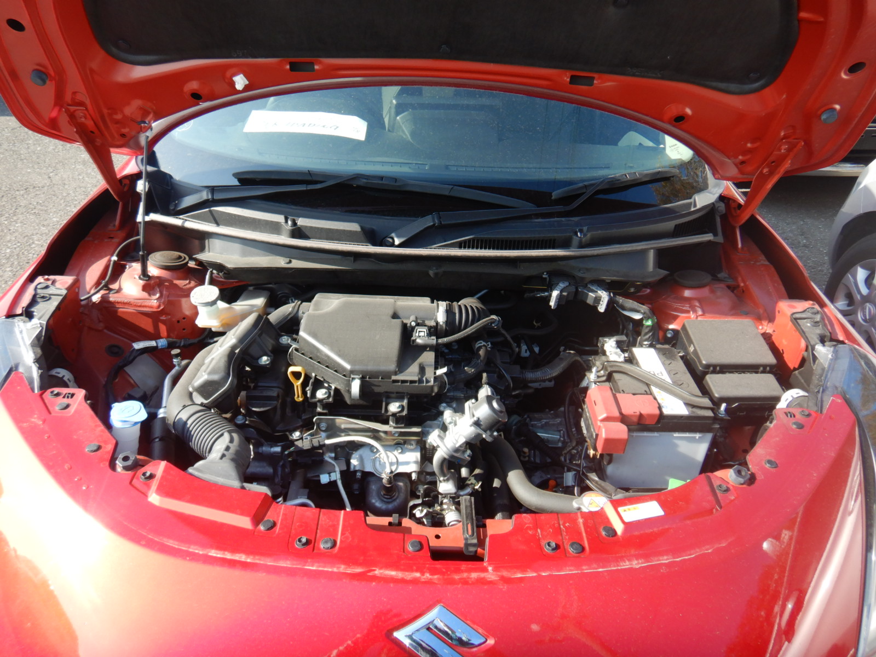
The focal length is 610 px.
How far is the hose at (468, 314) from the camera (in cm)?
117.5
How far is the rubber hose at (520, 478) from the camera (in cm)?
104.5
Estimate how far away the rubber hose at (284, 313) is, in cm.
116.5
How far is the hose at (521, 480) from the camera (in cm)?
104.5
